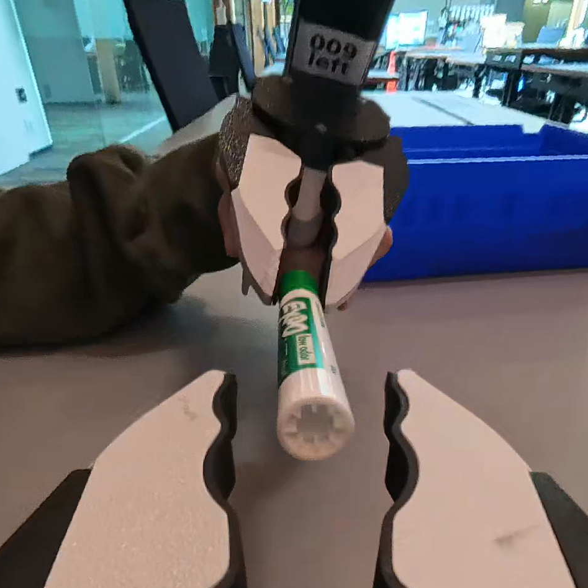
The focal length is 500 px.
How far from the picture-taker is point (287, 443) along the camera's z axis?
0.124 meters

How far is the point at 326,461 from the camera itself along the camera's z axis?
0.250 metres

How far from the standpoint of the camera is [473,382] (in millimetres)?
317

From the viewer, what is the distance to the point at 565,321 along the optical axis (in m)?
0.396

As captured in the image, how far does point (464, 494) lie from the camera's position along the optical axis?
80 mm

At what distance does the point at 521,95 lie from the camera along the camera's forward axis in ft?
15.362

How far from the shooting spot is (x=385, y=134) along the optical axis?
281 millimetres

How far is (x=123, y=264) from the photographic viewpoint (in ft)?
1.187

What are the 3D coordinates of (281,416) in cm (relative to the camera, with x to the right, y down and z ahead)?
(-0.3, 3.2, 12.3)

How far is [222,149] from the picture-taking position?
0.252 m
